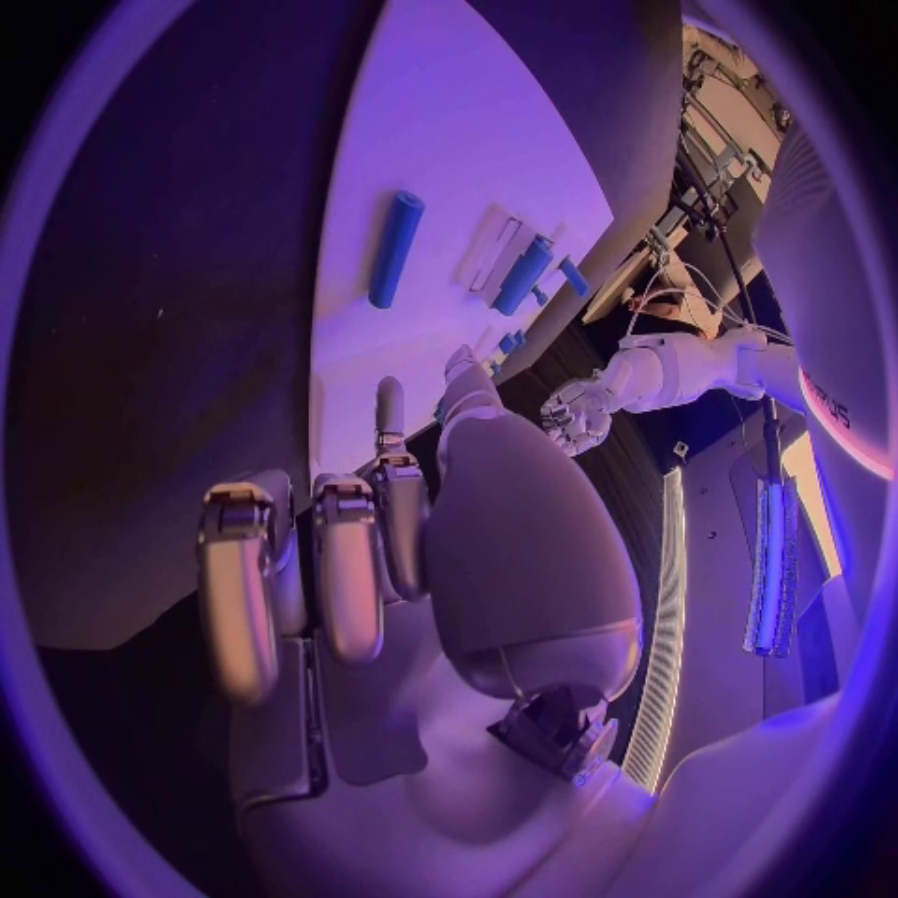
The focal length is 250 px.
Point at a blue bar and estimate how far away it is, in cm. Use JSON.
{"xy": [395, 249], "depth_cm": 10.0}
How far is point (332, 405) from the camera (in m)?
0.191
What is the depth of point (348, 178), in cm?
7.3
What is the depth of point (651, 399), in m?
0.341
